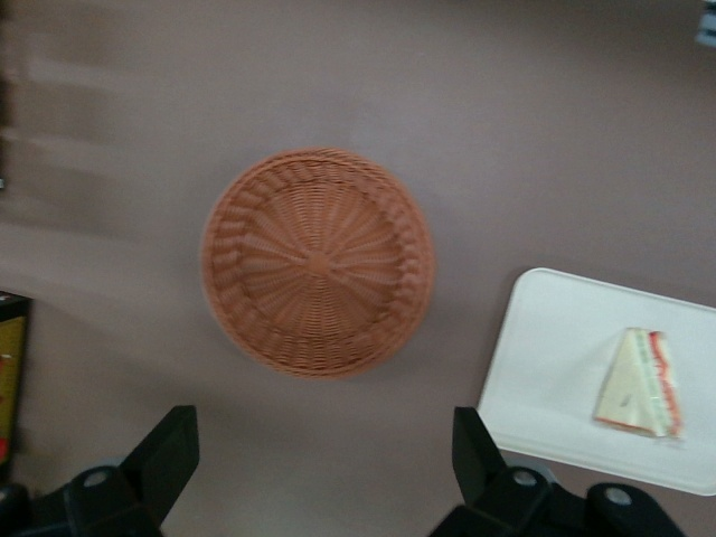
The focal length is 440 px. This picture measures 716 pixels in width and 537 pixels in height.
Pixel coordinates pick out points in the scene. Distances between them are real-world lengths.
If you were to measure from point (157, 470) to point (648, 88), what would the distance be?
666mm

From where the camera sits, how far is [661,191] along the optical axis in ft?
1.852

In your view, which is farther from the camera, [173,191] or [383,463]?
[383,463]

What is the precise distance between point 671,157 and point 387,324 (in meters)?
0.427

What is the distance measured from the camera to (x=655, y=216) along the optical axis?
1.868 feet

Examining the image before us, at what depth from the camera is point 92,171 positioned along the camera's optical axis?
0.593 metres

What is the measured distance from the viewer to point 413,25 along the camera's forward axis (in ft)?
1.798

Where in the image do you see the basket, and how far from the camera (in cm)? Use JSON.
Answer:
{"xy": [318, 261], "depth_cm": 58.5}

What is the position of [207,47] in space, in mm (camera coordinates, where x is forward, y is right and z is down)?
(563, -201, -296)

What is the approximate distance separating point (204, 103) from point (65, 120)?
19.4 centimetres

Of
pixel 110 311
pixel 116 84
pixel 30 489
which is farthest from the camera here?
pixel 30 489

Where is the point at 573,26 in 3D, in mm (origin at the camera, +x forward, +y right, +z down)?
(540, 266, -311)

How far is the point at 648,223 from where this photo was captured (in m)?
0.571

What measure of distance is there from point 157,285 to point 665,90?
72.1 cm

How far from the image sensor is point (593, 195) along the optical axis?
1.866 feet

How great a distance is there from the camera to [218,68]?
0.566 m

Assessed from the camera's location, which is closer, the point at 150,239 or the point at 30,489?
the point at 150,239

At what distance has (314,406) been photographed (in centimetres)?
62.8
